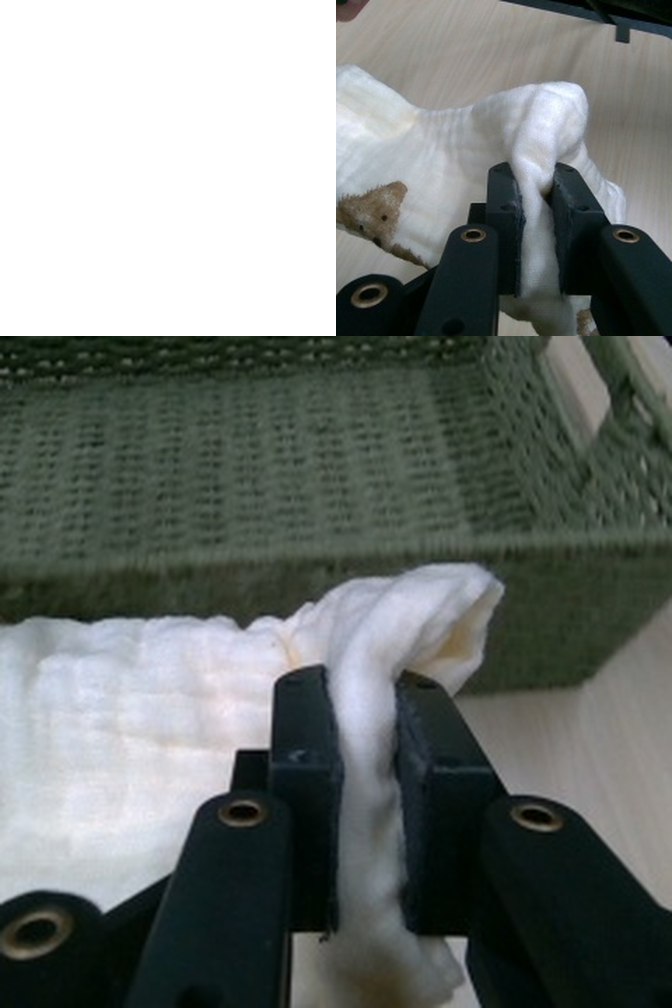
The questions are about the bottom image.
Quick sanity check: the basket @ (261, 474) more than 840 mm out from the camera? No
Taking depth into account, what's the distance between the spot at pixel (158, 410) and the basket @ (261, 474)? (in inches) My estimate is 3.5 in.
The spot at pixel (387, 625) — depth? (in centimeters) Its depth is about 10.2 cm.
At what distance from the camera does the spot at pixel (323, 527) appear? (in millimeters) It's roughly 351 mm from the lens.
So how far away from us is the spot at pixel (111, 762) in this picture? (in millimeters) Around 92 mm.
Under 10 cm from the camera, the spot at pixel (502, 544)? No
